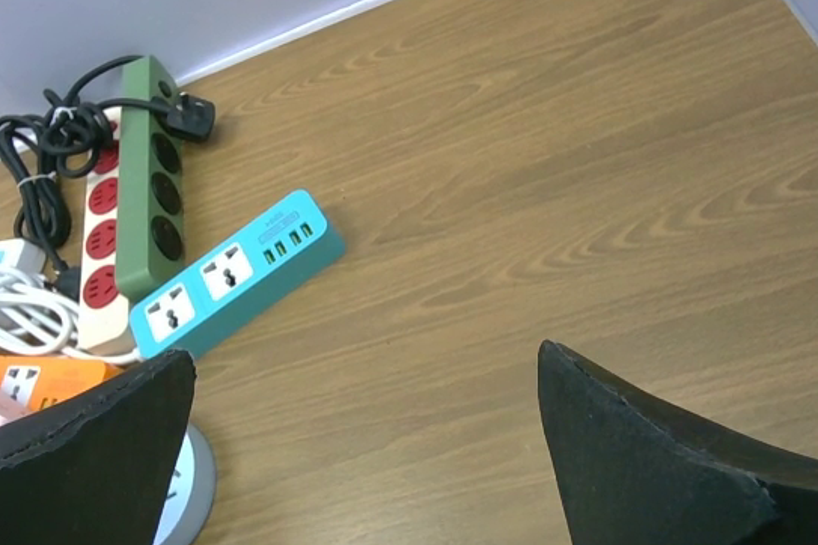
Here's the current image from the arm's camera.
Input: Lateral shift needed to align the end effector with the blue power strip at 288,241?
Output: Left: 5.9 centimetres.
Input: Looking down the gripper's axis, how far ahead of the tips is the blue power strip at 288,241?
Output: 20.2 centimetres.
